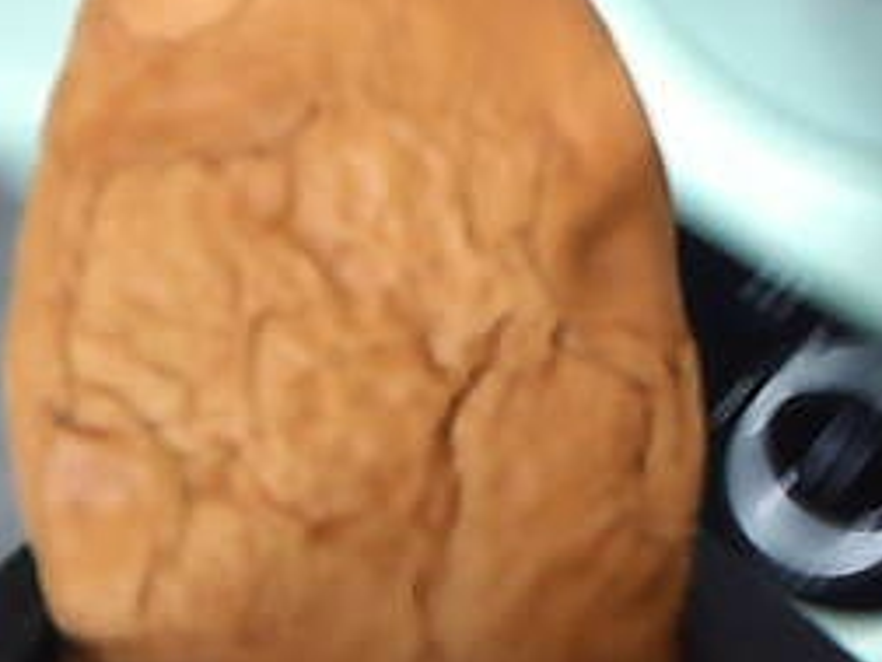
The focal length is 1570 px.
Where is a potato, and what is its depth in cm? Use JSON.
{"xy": [351, 404], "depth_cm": 9.9}
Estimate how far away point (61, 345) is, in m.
0.104
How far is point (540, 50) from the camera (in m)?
0.109
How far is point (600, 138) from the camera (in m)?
0.108
